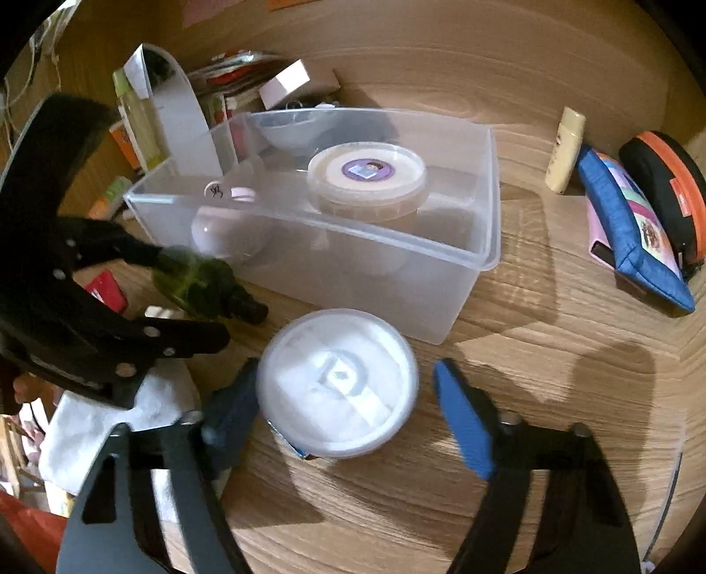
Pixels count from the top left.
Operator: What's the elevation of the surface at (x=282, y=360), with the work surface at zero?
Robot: Around 3.5 centimeters
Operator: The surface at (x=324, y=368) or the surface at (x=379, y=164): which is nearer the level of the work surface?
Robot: The surface at (x=324, y=368)
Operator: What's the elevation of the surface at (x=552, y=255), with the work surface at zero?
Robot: Around 0.0 centimeters
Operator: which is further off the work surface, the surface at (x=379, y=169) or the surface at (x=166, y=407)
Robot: The surface at (x=379, y=169)
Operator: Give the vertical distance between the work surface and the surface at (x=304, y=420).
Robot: Around 3.5 centimeters
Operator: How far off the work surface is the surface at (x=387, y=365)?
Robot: Around 3.4 centimeters
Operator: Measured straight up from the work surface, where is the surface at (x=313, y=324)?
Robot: Around 3.6 centimeters
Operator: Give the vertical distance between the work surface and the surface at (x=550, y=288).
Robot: Around 0.0 centimeters
